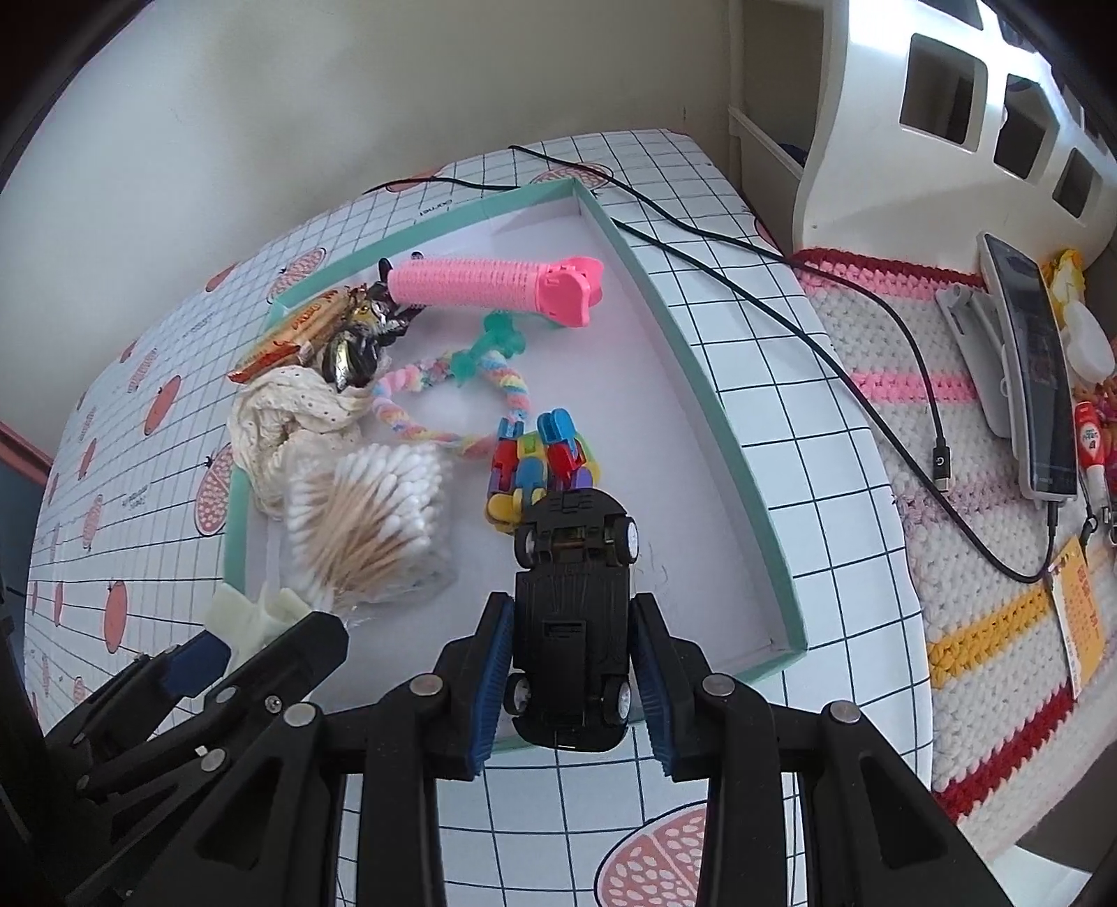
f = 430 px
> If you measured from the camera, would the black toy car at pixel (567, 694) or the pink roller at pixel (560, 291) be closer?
Going with the black toy car.
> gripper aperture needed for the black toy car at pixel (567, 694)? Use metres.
Maybe 0.030 m.
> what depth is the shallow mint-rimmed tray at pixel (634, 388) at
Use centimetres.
18.9 cm from the camera.
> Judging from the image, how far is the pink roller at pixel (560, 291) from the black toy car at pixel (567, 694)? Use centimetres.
Straight line: 15.4 cm.
